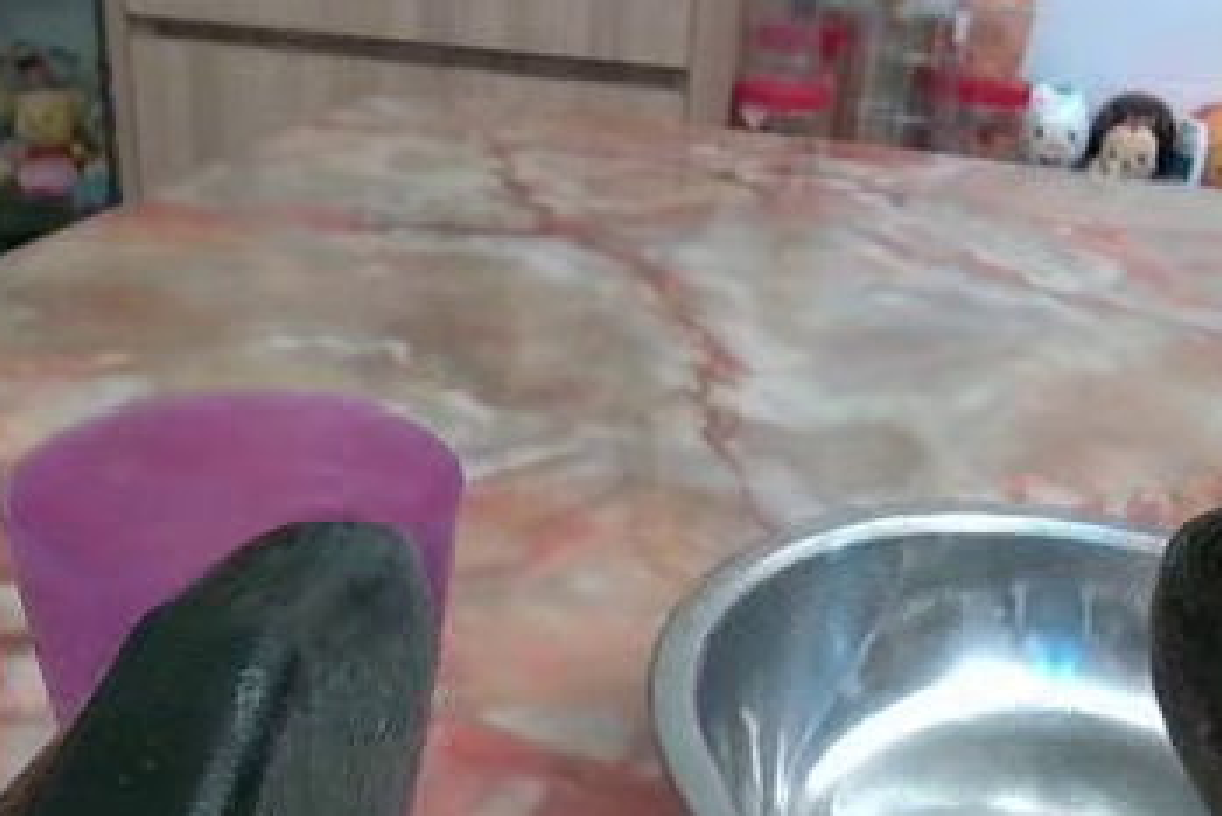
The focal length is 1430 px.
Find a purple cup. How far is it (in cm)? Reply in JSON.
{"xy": [138, 499], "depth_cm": 25.2}
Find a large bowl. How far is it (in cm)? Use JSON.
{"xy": [908, 719], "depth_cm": 31.2}
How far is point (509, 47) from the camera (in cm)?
131.2
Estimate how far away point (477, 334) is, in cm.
56.4
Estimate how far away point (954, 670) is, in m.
0.32
